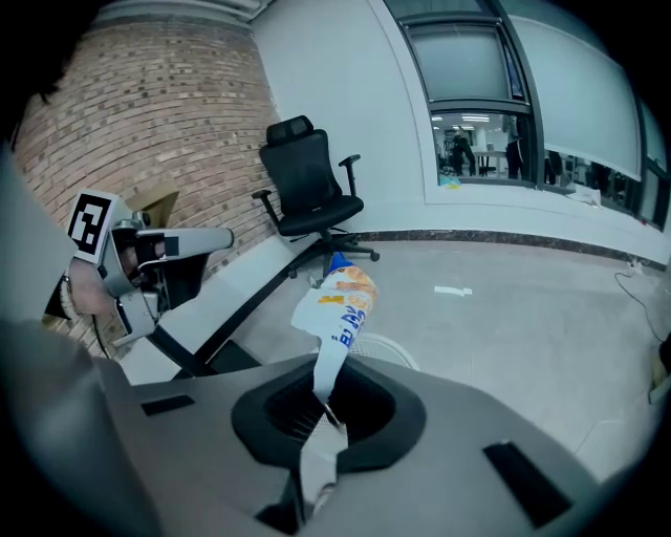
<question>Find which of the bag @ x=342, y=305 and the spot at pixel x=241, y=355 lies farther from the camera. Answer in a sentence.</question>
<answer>Of the bag @ x=342, y=305 and the spot at pixel x=241, y=355, the one sitting further away is the spot at pixel x=241, y=355.</answer>
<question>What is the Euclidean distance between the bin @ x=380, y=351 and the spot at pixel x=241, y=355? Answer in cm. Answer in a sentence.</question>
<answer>The Euclidean distance from the bin @ x=380, y=351 to the spot at pixel x=241, y=355 measures 72.0 centimetres.</answer>
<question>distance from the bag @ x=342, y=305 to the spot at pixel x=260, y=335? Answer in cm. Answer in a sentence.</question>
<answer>The segment joining the bag @ x=342, y=305 and the spot at pixel x=260, y=335 has a length of 89.4 centimetres.</answer>
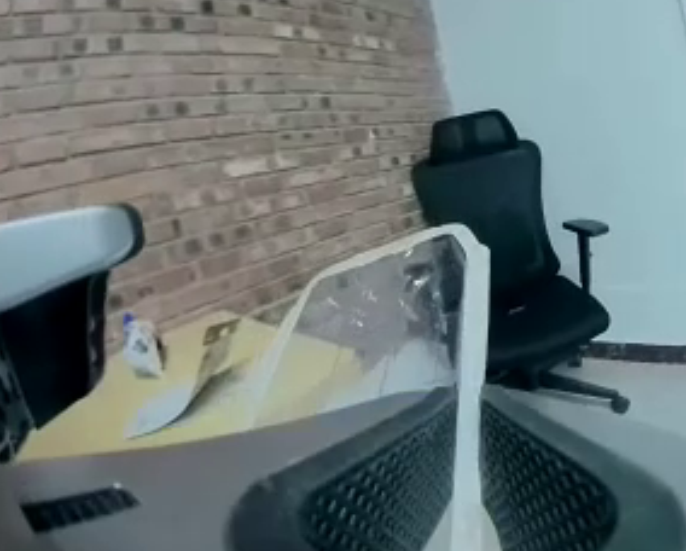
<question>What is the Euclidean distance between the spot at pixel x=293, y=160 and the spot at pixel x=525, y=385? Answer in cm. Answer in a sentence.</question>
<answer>The Euclidean distance from the spot at pixel x=293, y=160 to the spot at pixel x=525, y=385 measures 111.2 centimetres.</answer>
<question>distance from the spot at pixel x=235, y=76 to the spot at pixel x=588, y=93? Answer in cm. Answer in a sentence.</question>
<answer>The segment joining the spot at pixel x=235, y=76 and the spot at pixel x=588, y=93 has a length of 121.1 centimetres.</answer>
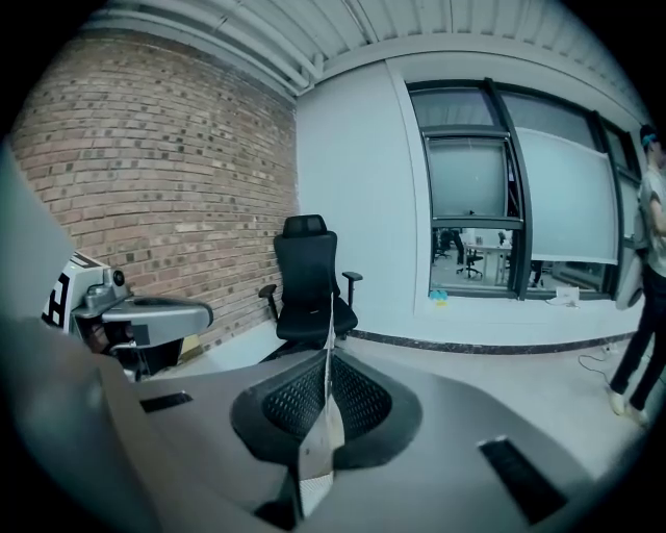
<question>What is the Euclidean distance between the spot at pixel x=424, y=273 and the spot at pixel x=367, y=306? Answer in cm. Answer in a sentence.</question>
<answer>The Euclidean distance from the spot at pixel x=424, y=273 to the spot at pixel x=367, y=306 measures 54.8 centimetres.</answer>
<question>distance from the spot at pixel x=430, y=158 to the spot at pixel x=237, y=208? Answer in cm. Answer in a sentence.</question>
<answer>The segment joining the spot at pixel x=430, y=158 and the spot at pixel x=237, y=208 has a length of 169.5 centimetres.</answer>
